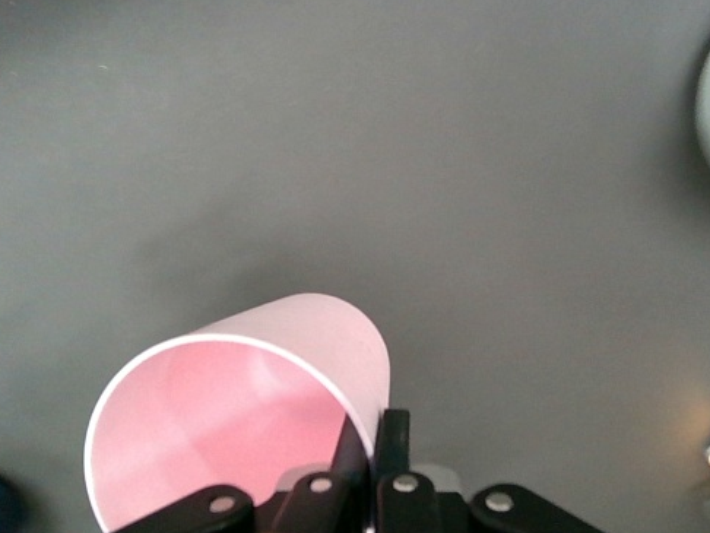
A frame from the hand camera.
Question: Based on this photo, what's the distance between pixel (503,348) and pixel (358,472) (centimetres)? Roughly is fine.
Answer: Looks like 59 cm.

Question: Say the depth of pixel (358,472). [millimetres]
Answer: Close to 134 mm.

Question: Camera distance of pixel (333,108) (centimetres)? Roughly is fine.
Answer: Maybe 61 cm.

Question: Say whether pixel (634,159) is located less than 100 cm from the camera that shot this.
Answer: Yes.

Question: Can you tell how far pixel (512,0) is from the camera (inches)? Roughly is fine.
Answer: About 21 in from the camera.

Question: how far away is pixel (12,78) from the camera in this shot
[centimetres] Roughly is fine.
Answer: Approximately 65 cm.

